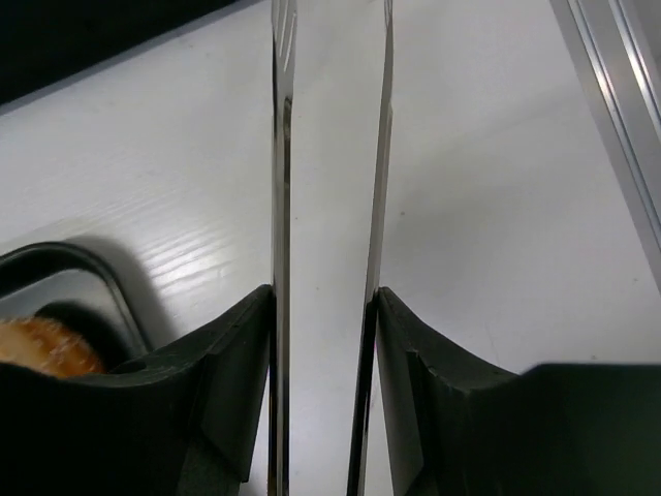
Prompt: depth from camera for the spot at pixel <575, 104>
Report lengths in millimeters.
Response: 273 millimeters or so.

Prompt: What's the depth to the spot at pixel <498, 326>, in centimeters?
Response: Approximately 27.1 centimeters.

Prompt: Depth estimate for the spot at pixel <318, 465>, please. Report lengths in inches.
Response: Approximately 10.2 inches.

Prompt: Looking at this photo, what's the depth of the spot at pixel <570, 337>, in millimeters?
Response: Close to 276 millimeters.

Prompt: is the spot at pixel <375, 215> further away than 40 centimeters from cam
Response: No.

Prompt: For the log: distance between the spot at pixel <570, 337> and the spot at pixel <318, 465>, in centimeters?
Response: About 19.0 centimeters apart.

